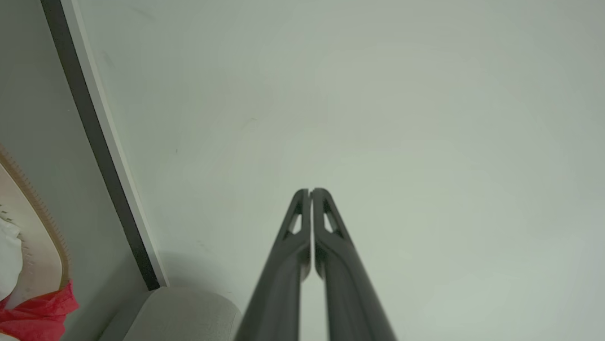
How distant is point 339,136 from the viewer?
620 mm

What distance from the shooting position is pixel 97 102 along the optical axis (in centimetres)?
58.4

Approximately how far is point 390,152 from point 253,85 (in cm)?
34.1

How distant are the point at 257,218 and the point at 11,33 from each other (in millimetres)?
599

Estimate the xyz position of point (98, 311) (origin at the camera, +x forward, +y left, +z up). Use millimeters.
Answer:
(655, 505, -349)

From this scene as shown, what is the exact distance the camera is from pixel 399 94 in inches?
22.61

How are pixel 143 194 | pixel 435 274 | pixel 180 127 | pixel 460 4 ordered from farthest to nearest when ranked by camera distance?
pixel 435 274, pixel 143 194, pixel 180 127, pixel 460 4

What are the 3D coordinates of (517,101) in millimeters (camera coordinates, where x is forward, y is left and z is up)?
(567, -454, 146)

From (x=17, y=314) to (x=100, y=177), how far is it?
389 mm

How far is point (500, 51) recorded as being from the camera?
0.525 metres

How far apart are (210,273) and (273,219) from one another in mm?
296

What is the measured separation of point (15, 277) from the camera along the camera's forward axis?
343 mm

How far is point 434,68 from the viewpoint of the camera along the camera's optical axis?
0.547m

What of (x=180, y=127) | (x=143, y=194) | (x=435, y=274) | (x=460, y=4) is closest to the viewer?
(x=460, y=4)

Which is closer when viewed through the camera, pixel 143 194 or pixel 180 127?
pixel 180 127

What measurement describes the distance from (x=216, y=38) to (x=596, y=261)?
1.177 metres

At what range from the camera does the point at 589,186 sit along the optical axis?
0.643 meters

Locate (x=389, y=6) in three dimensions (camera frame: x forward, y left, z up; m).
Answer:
(0.501, -0.158, 0.300)

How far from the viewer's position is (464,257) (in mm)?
774

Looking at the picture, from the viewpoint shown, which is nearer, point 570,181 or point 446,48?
point 446,48

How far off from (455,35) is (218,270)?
2.762ft

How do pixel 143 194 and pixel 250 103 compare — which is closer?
pixel 250 103

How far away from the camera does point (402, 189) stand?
2.234 ft
